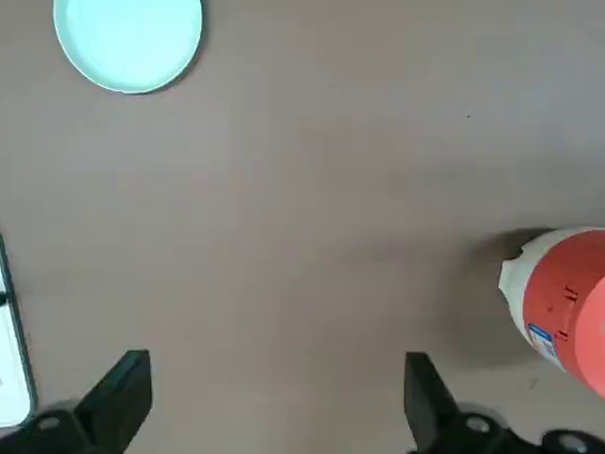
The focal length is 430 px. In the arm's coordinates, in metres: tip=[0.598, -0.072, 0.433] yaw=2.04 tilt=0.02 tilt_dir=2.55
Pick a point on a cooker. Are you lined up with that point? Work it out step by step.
Cooker: pixel (591, 313)
Where the gripper would land: (298, 217)
Error right in the picture: about 0.288 m
Error up in the picture: about -0.075 m
Picture right, in the arm's axes = (cos(yaw), sin(yaw)) = (cos(2.04), sin(2.04)) = (-0.452, 0.892)
Picture up, in the arm's axes = (-sin(yaw), cos(yaw)) = (-0.892, -0.452)
Move = error right * picture right + error up * picture up = 0.288 * (-0.452, 0.892) + (-0.075) * (-0.892, -0.452) = (-0.063, 0.291) m
Target = tip + move = (0.598, -0.072) + (-0.063, 0.291) = (0.535, 0.219) m
Length of the move = sqrt((-0.063)^2 + 0.291^2) = 0.298 m
Lined up (within 0.02 m)? 0.298 >= 0.02, so no
